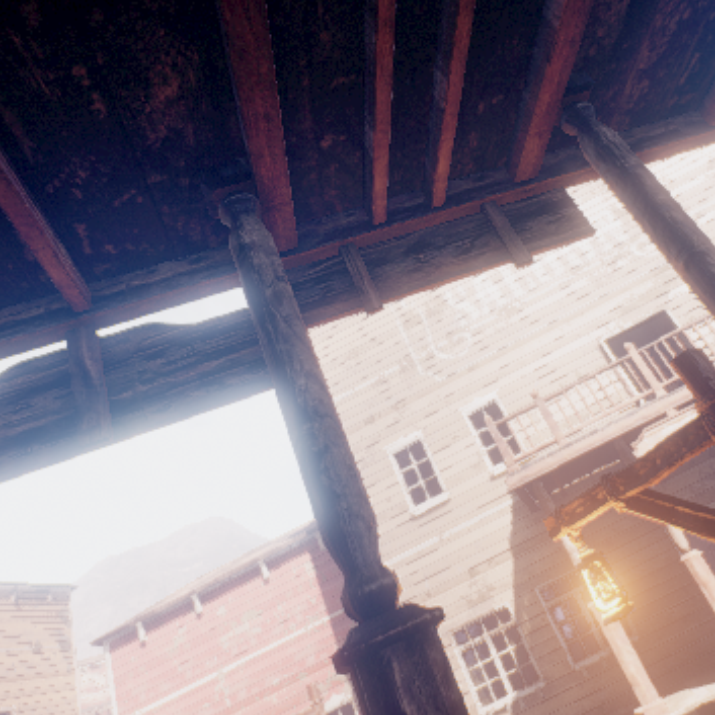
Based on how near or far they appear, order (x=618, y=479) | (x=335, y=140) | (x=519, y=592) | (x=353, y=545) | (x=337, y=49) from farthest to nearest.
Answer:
(x=519, y=592) → (x=618, y=479) → (x=335, y=140) → (x=337, y=49) → (x=353, y=545)

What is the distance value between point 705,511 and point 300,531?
1659 cm

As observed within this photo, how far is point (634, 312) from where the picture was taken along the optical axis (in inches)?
590

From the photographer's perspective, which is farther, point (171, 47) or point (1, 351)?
point (1, 351)

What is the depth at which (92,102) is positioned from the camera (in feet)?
8.66

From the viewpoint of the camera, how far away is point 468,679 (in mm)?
14013

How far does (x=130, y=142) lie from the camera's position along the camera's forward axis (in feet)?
9.48

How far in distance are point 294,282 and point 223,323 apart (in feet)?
1.48

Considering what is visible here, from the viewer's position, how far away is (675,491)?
44.8ft

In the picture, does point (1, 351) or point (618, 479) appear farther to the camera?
point (618, 479)

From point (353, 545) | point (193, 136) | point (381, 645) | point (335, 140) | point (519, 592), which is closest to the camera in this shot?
point (381, 645)

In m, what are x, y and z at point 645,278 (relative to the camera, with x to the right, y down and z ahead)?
(6.90, -1.96, 15.15)

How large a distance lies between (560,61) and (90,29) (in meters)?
2.23

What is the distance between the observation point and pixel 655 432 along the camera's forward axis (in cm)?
1106

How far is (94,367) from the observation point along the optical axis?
3470 mm

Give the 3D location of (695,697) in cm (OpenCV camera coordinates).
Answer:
(507, 493, 1048)

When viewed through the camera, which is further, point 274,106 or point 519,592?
point 519,592

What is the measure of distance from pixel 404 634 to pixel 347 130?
2.31 meters

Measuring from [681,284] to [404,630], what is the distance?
1487 cm

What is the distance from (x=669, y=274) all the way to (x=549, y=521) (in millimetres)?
12303

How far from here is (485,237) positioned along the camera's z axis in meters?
3.82

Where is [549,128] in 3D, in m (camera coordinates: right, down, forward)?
(1.12, -1.34, 3.56)

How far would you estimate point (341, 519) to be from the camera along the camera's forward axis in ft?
8.02
